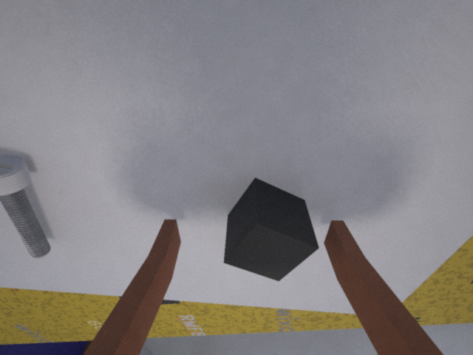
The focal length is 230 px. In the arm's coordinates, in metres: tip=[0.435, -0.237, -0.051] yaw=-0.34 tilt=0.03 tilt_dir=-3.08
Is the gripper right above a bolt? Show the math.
Bolt: pixel (21, 205)
Spot straight below the gripper: (252, 213)
Offset right in the picture ≈ -0.139 m
Offset up in the picture ≈ 0.015 m
Picture right, in the arm's axes = (cos(yaw), sin(yaw)) = (cos(-0.34), sin(-0.34)) = (0.943, -0.333)
Picture up, in the arm's axes = (-sin(yaw), cos(yaw)) = (0.333, 0.943)
Move = offset right × picture right + offset up × picture up = -0.139 × (0.943, -0.333) + 0.015 × (0.333, 0.943) = (-0.126, 0.060) m
New position = tip + move = (0.435, -0.237) + (-0.126, 0.060) = (0.309, -0.177) m
Distance to move = √((-0.126)² + 0.060²) = 0.140 m
Lined up (within 0.02 m)? 0.140 ≥ 0.02, so no
